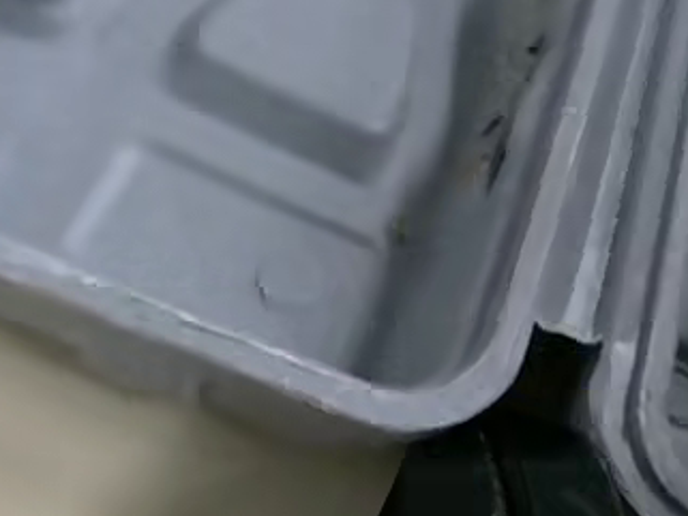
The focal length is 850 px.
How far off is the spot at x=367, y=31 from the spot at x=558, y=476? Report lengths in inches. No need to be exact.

3 in

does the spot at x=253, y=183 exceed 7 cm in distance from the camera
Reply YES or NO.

YES

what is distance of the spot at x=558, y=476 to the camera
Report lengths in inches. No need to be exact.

3 in

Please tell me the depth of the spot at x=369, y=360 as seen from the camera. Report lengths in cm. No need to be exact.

9 cm

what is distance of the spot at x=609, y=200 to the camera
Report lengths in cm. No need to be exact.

9 cm

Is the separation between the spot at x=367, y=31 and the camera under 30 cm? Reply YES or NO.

YES

